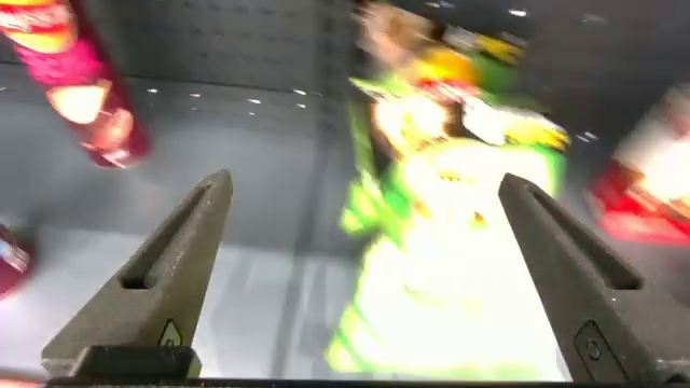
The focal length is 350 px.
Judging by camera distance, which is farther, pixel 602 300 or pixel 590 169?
pixel 590 169

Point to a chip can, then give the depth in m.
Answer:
[86, 97], 0.333 m

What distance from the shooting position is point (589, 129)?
1.415ft

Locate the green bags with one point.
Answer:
(442, 205)

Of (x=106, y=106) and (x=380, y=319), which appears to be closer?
(x=380, y=319)

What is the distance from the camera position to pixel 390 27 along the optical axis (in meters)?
0.339

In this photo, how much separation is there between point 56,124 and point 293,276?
0.374 m

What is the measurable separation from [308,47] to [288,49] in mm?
22

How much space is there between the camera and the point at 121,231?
34.8 cm

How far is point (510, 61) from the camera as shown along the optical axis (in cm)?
36.1

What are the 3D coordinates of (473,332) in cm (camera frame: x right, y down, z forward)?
(9.3, 9.9, 24.8)

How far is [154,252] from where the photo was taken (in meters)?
0.082

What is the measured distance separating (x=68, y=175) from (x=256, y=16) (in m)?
0.273

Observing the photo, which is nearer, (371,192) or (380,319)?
(380,319)

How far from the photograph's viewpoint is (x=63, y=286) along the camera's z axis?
0.309m

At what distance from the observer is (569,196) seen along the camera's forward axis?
0.402 m

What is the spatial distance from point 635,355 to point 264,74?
15.69 inches

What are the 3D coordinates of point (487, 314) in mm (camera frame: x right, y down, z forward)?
(102, 85, 246)

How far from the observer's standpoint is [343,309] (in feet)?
1.007
